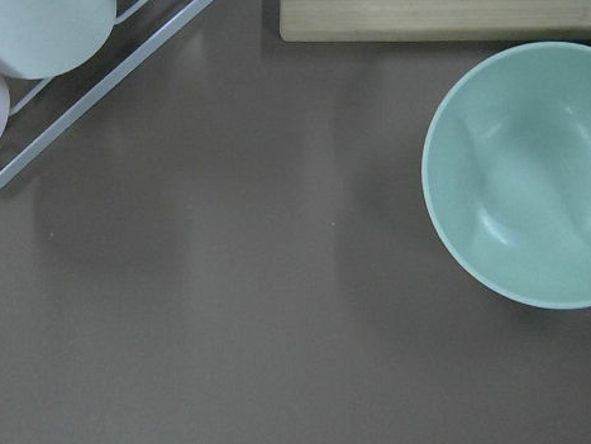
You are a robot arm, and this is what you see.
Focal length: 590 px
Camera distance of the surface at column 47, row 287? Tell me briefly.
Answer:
The camera sees the surface at column 47, row 287 at a depth of 37.4 cm.
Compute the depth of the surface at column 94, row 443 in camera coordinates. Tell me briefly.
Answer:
Looking through the camera, the surface at column 94, row 443 is about 36.6 cm away.
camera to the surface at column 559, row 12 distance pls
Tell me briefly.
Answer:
In this image, the depth of the surface at column 559, row 12 is roughly 34.1 cm.
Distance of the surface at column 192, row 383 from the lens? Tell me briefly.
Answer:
Measured from the camera, the surface at column 192, row 383 is 36.3 cm away.
